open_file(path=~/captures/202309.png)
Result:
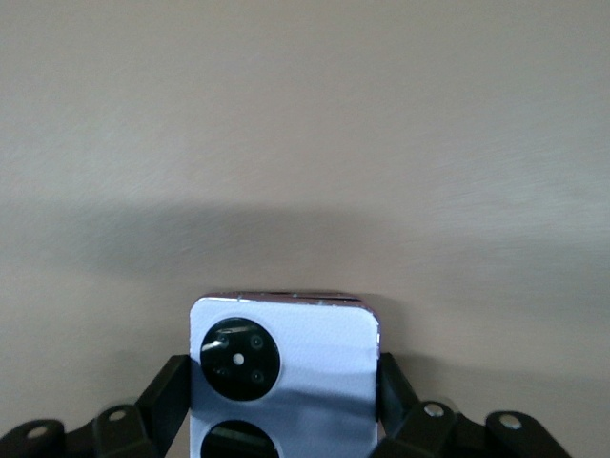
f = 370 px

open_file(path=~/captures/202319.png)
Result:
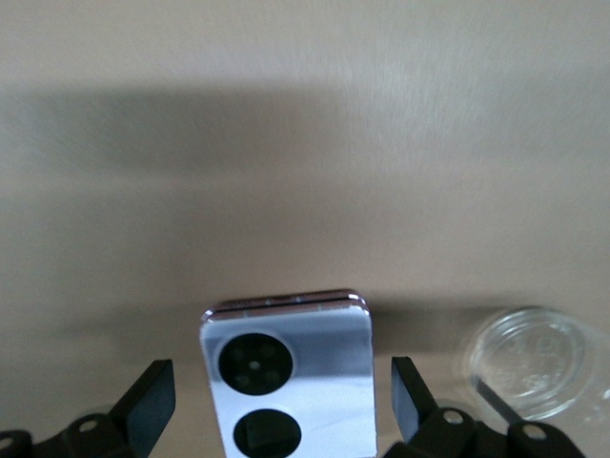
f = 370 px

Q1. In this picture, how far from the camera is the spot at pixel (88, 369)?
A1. 18.0cm

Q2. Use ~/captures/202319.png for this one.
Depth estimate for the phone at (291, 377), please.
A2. 17.2cm

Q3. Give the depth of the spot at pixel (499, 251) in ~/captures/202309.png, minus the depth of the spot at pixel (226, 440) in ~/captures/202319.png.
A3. -3.4cm

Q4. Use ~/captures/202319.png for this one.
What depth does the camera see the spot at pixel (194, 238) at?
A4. 16.2cm

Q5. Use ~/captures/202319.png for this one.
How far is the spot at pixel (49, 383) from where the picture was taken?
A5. 18.2cm

